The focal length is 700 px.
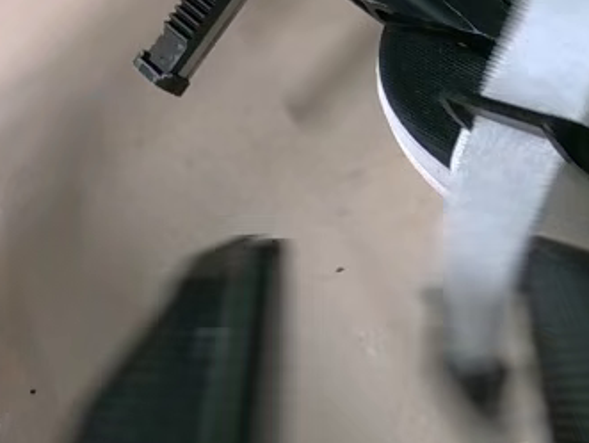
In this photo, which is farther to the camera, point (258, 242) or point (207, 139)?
point (207, 139)

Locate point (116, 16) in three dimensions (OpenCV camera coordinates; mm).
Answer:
(-69, -80, 271)

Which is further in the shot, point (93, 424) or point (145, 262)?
point (145, 262)

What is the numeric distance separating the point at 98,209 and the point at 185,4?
87mm

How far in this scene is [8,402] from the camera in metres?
0.210

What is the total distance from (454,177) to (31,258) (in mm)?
181

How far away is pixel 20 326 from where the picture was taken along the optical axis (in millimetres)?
221

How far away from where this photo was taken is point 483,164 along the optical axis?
0.087 m

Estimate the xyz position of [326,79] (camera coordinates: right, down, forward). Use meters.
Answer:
(0.009, -0.041, 0.198)

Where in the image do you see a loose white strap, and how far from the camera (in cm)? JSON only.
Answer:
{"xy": [516, 185], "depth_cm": 8.5}

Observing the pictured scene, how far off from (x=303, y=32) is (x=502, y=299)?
5.58 inches

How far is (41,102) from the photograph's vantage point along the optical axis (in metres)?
0.273

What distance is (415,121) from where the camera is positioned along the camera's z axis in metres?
0.128

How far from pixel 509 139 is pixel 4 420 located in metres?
0.179

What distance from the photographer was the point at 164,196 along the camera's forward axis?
0.213 m

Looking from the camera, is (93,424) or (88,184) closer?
(93,424)

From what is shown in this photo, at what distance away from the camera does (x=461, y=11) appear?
12.0 centimetres

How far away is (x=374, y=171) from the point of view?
0.177 meters
